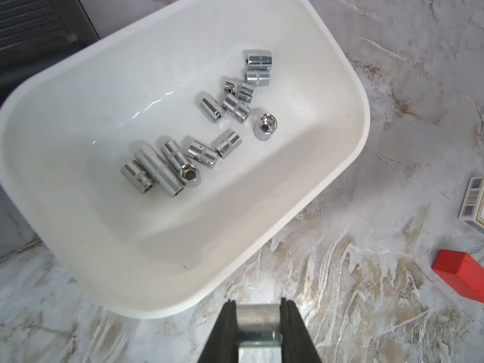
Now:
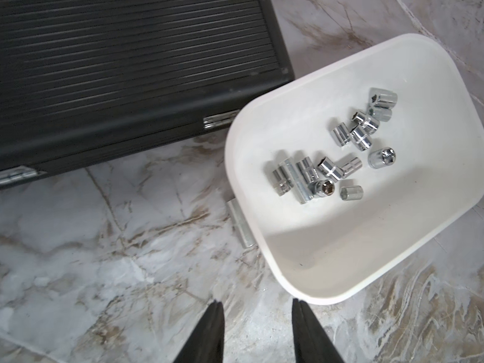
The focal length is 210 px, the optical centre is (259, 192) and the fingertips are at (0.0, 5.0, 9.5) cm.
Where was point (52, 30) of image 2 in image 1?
out of view
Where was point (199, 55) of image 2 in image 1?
out of view
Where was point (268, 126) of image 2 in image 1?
[108, 115]
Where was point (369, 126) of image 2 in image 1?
[243, 93]
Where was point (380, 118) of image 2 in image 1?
[258, 83]
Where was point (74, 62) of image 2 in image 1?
out of view
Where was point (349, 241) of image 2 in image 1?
[237, 228]
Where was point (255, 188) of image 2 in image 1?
[104, 191]
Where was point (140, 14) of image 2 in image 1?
out of view
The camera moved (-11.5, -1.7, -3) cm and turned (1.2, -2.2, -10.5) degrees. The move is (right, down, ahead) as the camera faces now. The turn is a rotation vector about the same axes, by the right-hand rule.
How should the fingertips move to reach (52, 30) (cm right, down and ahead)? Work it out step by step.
Match in image 1: out of view, so can't triangulate
Estimated depth ~ 14.1 cm
Right of the camera ~ -13.9 cm
Down from the camera ~ -10.3 cm
From the fingertips = (right, down, depth) - fingertips = (-13.9, -10.3, 14.1) - (0.0, 5.0, 9.5) = (-13.9, -15.3, 4.6) cm
Between the fingers? no
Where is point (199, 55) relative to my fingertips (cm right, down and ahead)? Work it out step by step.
Match in image 1: out of view, so can't triangulate
Estimated depth ~ 15.9 cm
Right of the camera ~ -4.6 cm
Down from the camera ~ -9.8 cm
From the fingertips = (right, down, depth) - fingertips = (-4.6, -9.8, 15.9) - (0.0, 5.0, 9.5) = (-4.6, -14.8, 6.4) cm
Between the fingers? no
